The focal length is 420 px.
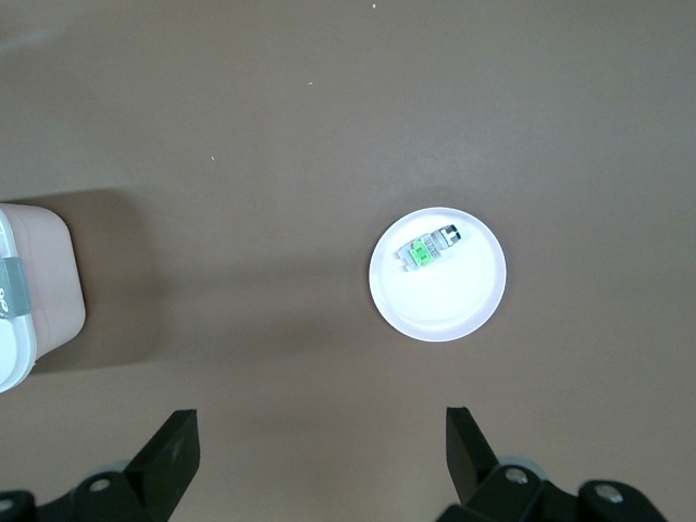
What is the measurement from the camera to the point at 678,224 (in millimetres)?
562

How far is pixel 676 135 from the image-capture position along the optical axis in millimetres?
548

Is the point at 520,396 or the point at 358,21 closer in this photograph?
the point at 358,21

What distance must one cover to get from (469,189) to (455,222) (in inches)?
1.89

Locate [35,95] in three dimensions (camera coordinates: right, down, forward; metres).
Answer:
(-0.436, -0.232, 0.577)

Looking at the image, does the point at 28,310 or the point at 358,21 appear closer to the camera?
the point at 28,310

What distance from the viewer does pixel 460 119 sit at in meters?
0.557

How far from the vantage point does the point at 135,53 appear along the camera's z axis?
1.852ft

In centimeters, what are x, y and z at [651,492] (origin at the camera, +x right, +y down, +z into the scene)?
(44.2, 33.6, 61.2)

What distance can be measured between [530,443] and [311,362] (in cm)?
34.0

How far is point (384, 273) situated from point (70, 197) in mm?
459

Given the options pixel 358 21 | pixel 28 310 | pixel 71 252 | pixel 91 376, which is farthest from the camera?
pixel 91 376

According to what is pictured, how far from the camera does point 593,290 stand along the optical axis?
578mm

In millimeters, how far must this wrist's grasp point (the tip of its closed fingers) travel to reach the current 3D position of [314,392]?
471

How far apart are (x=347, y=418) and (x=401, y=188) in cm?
34.0

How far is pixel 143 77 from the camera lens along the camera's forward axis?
56.8cm

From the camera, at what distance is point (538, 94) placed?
1.801 ft

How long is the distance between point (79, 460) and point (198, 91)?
584 mm

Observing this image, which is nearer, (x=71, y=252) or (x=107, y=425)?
(x=71, y=252)

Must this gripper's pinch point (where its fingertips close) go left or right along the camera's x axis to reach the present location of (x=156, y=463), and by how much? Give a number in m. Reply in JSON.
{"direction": "left", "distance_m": 0.043}

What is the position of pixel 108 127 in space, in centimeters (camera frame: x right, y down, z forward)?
(-33.6, -18.7, 57.9)

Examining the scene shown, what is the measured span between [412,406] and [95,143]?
585 mm

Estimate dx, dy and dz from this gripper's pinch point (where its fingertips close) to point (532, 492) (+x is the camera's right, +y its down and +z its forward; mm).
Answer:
(53, -6, -66)

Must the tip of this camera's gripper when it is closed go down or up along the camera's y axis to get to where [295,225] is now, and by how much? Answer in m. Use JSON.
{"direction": "up", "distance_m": 0.111}

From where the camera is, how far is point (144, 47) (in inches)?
22.16

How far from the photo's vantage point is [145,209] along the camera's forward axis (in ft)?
1.939

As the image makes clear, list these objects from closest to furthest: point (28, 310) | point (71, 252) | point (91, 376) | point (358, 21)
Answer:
point (28, 310) < point (358, 21) < point (71, 252) < point (91, 376)
